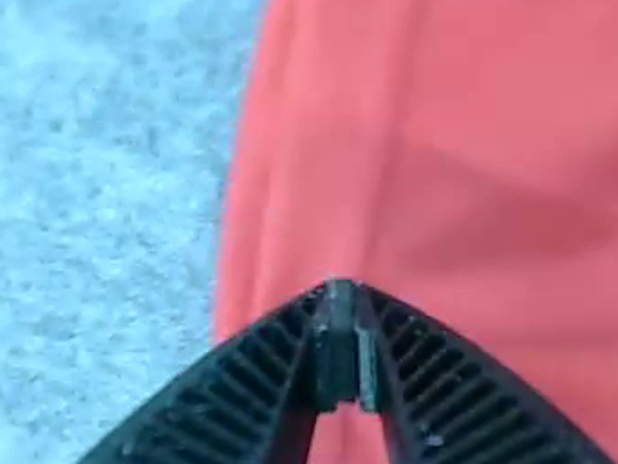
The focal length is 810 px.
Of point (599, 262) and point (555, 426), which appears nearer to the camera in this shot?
point (555, 426)

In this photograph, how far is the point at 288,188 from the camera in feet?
0.446

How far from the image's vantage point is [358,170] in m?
0.133

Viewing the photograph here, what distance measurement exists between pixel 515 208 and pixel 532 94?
1.9 centimetres

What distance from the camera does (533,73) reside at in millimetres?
123

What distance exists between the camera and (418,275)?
5.53 inches

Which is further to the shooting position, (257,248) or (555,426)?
(257,248)

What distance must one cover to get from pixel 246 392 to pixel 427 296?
48 mm

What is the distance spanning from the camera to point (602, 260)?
0.442 feet

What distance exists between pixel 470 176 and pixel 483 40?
0.073ft

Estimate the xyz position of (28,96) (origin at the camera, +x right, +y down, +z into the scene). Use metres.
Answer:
(-0.046, -0.022, 0.140)

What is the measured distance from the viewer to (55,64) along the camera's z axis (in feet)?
0.448

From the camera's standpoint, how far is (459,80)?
0.125m

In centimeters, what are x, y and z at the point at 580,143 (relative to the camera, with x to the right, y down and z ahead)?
(4.3, -1.4, 12.6)

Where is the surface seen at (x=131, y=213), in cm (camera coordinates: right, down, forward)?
(-3.1, -0.3, 14.7)

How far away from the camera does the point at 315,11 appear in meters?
0.124

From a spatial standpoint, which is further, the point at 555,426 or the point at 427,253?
the point at 427,253

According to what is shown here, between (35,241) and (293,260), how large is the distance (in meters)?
0.046

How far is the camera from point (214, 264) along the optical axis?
14.9 cm

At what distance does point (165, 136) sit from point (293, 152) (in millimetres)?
23

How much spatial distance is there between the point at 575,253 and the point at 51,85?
91mm
